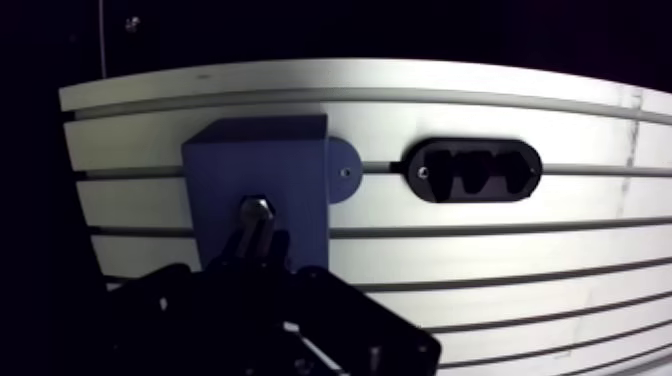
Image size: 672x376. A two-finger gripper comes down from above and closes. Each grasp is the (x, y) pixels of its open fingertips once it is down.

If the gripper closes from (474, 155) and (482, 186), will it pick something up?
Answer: No

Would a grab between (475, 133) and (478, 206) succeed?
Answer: Yes

